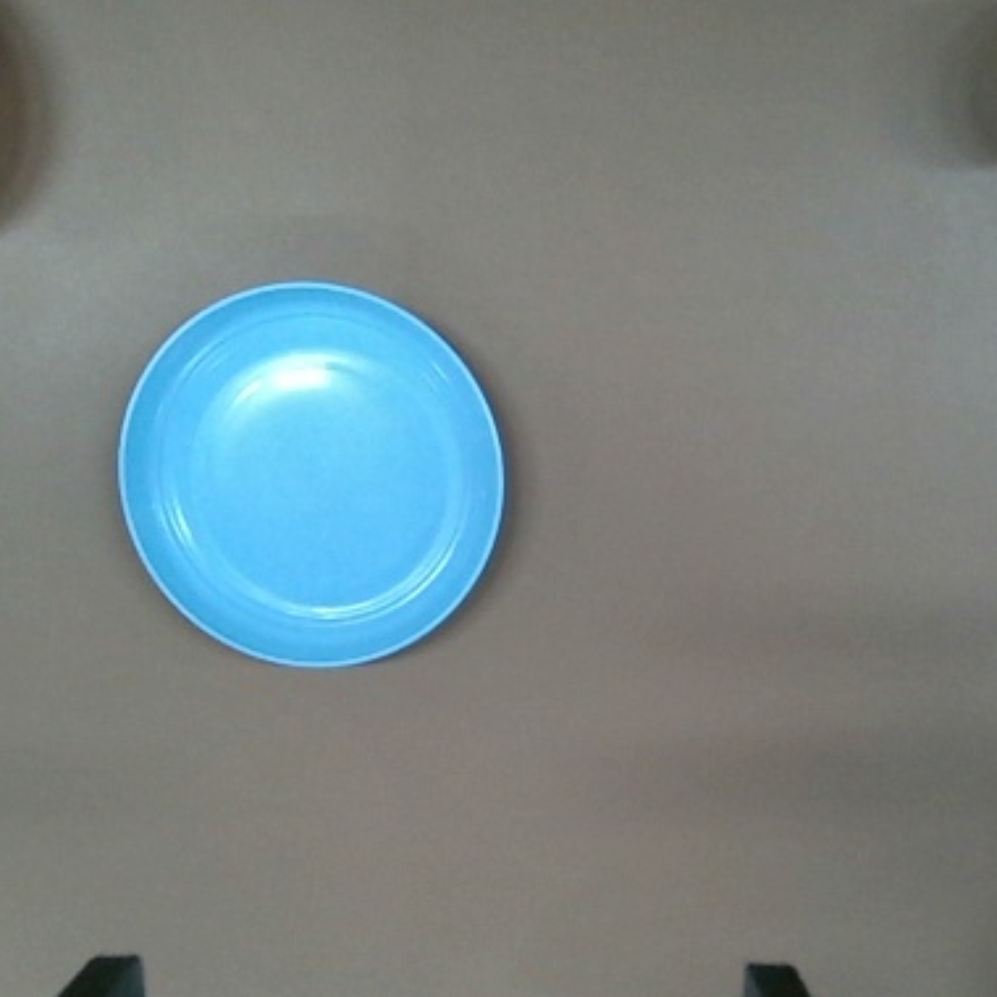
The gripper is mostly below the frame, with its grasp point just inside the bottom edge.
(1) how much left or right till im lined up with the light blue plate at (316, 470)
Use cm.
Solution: 9.4 to the left
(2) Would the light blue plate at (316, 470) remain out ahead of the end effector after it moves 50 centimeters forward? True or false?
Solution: False
